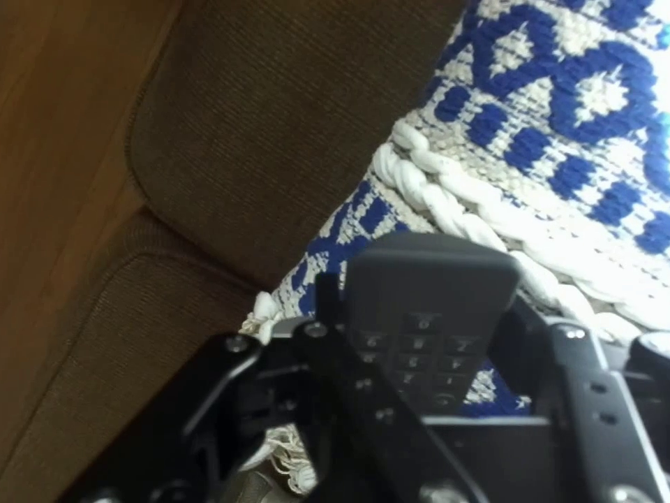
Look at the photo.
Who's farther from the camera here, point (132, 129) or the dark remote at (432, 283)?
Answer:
Point (132, 129) is deeper.
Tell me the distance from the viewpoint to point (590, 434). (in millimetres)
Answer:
Its depth is about 86 millimetres.
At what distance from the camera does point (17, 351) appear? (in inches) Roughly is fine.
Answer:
42 inches.
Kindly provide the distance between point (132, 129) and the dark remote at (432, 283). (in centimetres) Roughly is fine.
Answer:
Roughly 34 centimetres.
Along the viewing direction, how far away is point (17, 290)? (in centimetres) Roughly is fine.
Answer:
Maybe 102 centimetres.
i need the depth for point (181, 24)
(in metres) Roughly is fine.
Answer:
Around 0.36 metres.
